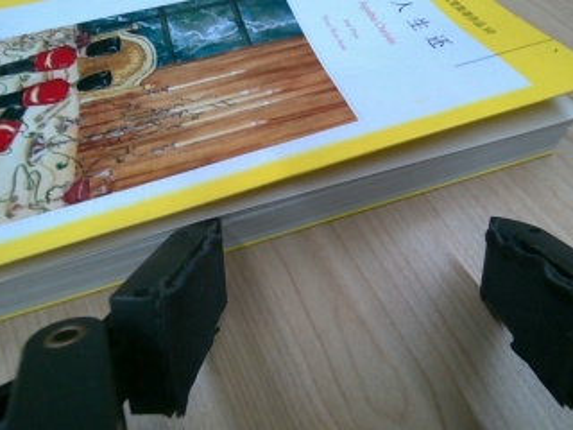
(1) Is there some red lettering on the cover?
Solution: Yes, there is some small red lettering on it.
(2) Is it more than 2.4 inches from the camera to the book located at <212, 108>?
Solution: yes
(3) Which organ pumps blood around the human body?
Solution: The heart
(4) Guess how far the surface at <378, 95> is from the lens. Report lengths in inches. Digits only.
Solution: 4.4
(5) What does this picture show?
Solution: A thick book with a yellow-bordered, illustrated cover lies on a pale wood-grain surface, with two black gripper fingers in the foreground.
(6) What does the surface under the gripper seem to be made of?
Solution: Wood or wood-look laminate
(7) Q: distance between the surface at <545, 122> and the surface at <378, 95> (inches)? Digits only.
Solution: 1.9
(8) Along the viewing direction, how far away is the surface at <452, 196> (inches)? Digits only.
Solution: 4.5
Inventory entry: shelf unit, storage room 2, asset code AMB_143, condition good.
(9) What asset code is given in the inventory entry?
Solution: The asset code is AMB_143.
